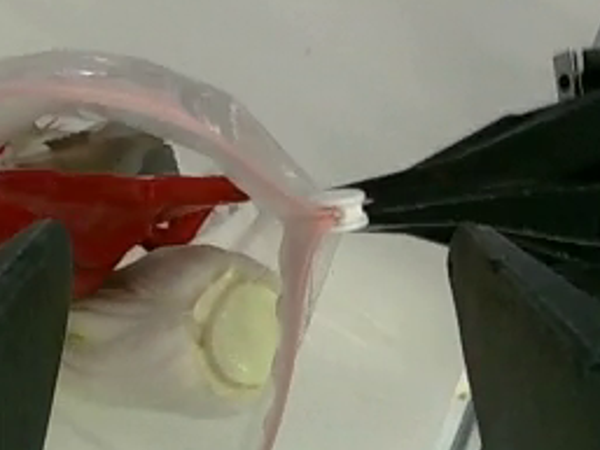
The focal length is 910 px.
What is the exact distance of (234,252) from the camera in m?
0.278

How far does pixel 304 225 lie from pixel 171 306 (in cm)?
5.2

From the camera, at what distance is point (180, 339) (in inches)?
10.64

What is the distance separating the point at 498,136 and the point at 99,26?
15.23 inches

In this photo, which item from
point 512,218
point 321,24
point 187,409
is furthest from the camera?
point 321,24

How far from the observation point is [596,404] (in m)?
0.088

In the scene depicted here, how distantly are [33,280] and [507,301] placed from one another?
6.2cm

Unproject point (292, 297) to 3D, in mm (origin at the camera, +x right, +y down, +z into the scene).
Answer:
(-2, 20, 266)

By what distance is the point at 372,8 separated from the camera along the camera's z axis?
655 mm

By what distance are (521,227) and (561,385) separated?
5.83 inches

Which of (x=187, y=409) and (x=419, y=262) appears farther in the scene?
(x=419, y=262)

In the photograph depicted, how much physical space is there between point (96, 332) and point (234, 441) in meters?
0.054

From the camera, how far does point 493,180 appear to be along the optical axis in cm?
24.3

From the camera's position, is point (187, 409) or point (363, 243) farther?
point (363, 243)

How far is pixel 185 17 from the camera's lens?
1.963 ft

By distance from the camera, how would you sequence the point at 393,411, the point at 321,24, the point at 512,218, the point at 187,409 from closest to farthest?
the point at 512,218 → the point at 187,409 → the point at 393,411 → the point at 321,24

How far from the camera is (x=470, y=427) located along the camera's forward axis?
566mm

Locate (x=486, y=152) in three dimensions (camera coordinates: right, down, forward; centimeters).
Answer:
(5.0, -2.0, 24.3)

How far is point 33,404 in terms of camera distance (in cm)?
12.6

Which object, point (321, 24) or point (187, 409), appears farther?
point (321, 24)

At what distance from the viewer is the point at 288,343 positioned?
27.2 cm

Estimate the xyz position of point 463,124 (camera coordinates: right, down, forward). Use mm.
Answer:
(115, -72, 644)

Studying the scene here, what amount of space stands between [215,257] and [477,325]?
0.494 ft
